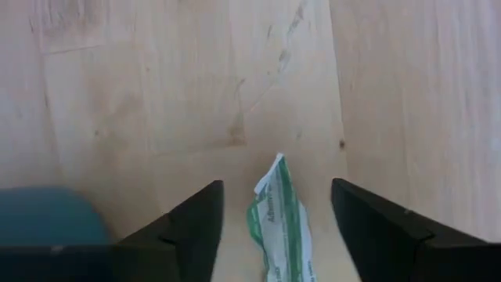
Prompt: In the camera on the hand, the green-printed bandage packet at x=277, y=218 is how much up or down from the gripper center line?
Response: 1.8cm down

